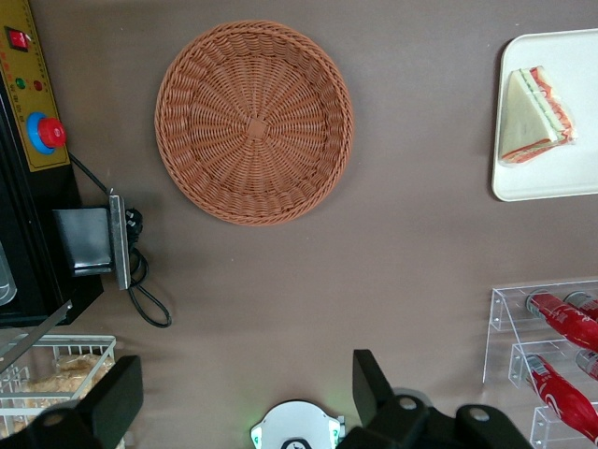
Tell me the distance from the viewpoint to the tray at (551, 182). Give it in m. Looks like 0.635 m.
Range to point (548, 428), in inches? Point (548, 428) sits about 28.0 in away.
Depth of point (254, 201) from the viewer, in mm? 597 mm from the camera.
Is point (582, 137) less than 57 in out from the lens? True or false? true
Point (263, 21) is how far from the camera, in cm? It's roughly 49.3 cm from the lens.
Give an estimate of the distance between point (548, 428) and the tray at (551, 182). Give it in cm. That's roughly 48.3 cm.
